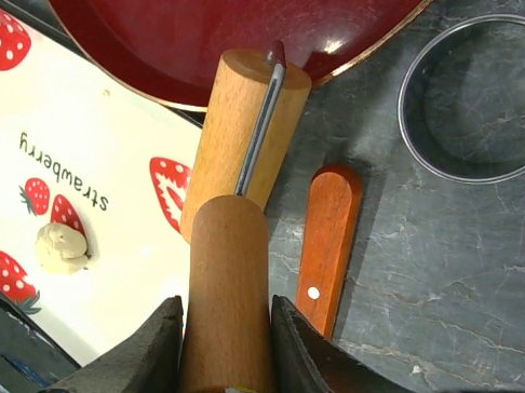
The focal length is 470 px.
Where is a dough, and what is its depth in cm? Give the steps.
Position in the image: (61, 245)
Edge pixels: (34, 246), (85, 250)
Apparent size = sqrt((85 - 34)^2 + (250 - 246)^2) = 51 px
Actual size: about 4.3 cm
Depth = focal length * actual size / apparent size = 470 * 4.3 / 51 = 39.6 cm
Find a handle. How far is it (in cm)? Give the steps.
Position in the image: (334, 195)
Edge pixels: (302, 247), (349, 254)
Apparent size = sqrt((349 - 302)^2 + (254 - 247)^2) = 48 px
Actual size: about 2.5 cm
Depth = focal length * actual size / apparent size = 470 * 2.5 / 48 = 24.5 cm
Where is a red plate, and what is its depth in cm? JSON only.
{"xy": [152, 35], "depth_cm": 28.1}
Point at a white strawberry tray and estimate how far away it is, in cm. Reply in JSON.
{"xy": [61, 150], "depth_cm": 36.7}
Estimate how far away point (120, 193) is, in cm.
34.4
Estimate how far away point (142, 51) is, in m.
0.289
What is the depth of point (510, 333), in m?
0.223
